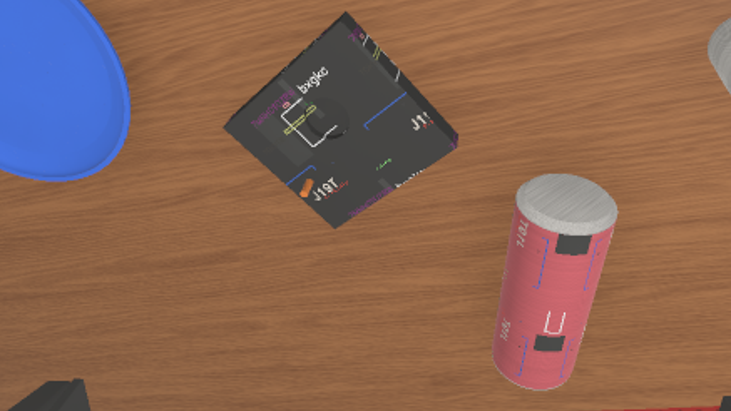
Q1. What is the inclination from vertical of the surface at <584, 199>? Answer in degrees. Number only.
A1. 0

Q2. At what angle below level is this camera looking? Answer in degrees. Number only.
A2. 52

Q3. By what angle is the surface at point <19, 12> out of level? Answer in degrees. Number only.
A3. 0

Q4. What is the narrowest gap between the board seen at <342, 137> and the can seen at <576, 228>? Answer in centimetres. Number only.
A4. 4

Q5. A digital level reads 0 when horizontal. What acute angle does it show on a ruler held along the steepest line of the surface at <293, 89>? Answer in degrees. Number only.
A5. 0

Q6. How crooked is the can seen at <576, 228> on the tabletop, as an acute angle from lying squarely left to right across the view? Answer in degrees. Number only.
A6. 89

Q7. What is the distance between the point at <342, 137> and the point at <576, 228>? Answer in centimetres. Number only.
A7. 13

